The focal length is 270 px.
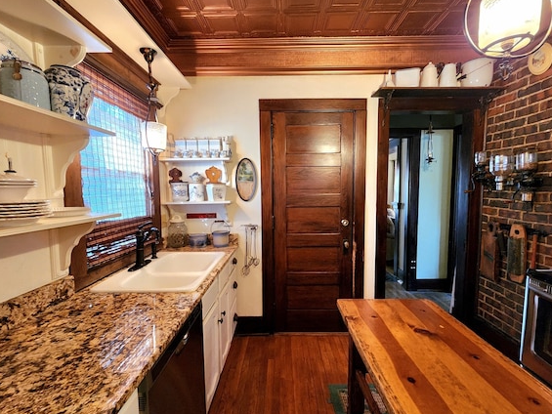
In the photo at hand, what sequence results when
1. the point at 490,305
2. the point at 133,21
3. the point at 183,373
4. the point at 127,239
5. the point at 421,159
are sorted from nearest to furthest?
the point at 183,373 < the point at 133,21 < the point at 127,239 < the point at 490,305 < the point at 421,159

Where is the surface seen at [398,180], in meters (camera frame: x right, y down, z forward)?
(1.88, -0.41, 4.13)

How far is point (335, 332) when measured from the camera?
2633 mm

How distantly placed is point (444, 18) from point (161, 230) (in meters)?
2.93

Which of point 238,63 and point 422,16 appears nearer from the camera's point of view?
point 422,16

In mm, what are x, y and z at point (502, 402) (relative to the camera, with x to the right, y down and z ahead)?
(695, 600, 791)

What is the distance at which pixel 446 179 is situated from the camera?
357 centimetres

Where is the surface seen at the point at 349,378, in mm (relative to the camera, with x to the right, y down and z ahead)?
(445, 1036, 1594)

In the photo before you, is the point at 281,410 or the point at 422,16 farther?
the point at 422,16

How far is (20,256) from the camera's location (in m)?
1.14

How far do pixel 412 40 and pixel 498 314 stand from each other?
2.51 metres

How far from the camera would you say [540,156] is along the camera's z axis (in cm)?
189

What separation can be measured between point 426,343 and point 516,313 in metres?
1.58

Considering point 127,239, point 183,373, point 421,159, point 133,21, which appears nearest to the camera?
point 183,373

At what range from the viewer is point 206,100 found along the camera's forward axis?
2604mm

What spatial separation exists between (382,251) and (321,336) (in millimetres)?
1021

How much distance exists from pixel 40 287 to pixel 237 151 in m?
1.78

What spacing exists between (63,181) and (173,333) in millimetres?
905

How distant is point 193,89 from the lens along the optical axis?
2.60m

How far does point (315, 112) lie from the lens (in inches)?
100

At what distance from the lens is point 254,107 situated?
2.59 meters

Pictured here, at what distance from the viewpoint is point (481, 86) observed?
7.55ft

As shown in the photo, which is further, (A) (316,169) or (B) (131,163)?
(A) (316,169)
